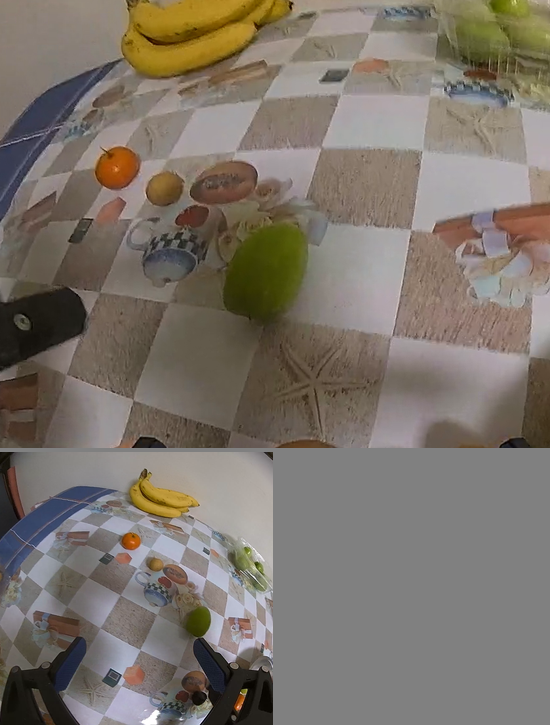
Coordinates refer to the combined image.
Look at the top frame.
### The spot at <64, 296> — depth?
A) 21cm B) 33cm C) 13cm D) 8cm
C

### How far do you reckon the spot at <247, 44> is from the spot at <97, 423>?
A) 390cm B) 85cm C) 182cm D) 39cm
D

### From where this photo was taken, how far away is the spot at <77, 376>?
A) 222cm B) 104cm C) 49cm D) 23cm
D

